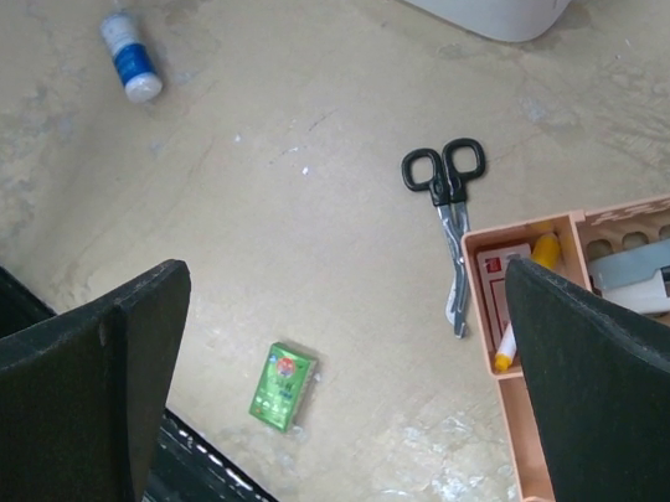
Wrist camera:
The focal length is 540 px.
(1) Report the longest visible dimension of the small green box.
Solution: About 57 mm.
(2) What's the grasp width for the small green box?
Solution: About 35 mm.
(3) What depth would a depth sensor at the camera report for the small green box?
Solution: About 409 mm.
